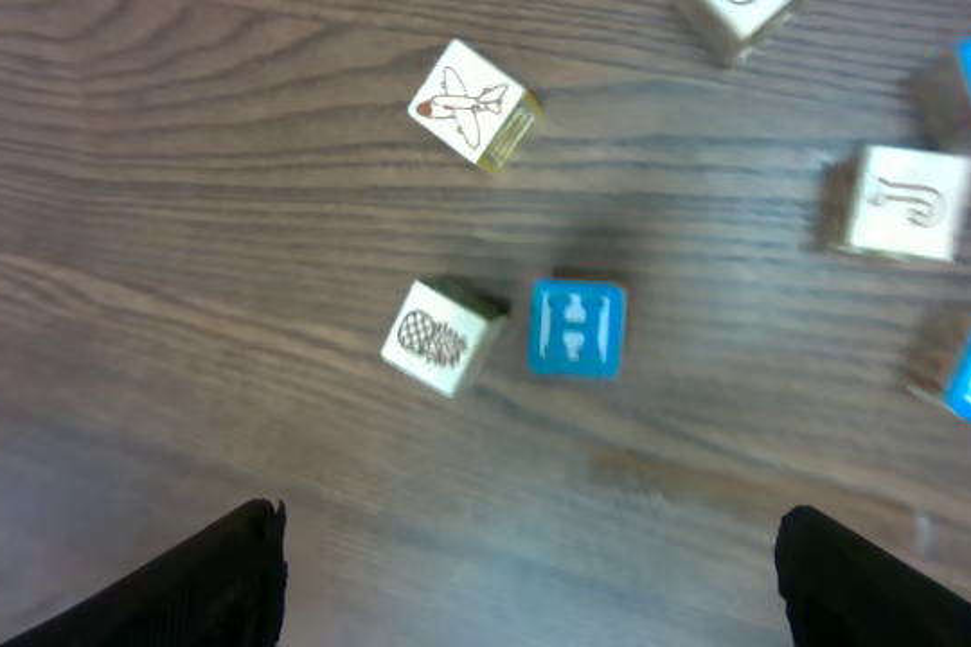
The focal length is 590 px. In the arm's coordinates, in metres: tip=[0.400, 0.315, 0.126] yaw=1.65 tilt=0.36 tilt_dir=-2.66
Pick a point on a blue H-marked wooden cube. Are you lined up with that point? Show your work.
Blue H-marked wooden cube: at (578, 331)
Spot straight below the gripper: (597, 379)
Gap right in the picture ≈ -0.004 m
Gap up in the picture ≈ 0.022 m
Picture right, in the arm's axes = (cos(yaw), sin(yaw)) = (cos(1.65), sin(1.65)) = (-0.079, 0.997)
Picture up, in the arm's axes = (-sin(yaw), cos(yaw)) = (-0.997, -0.079)
Move = gap right × picture right + gap up × picture up = -0.004 × (-0.079, 0.997) + 0.022 × (-0.997, -0.079) = (-0.022, -0.006) m
Goal = tip + move = (0.400, 0.315) + (-0.022, -0.006) = (0.378, 0.309) m
Length of the move = √((-0.022)² + (-0.006)²) = 0.023 m
Lined up (within 0.02 m)? 0.023 ≥ 0.02, so no
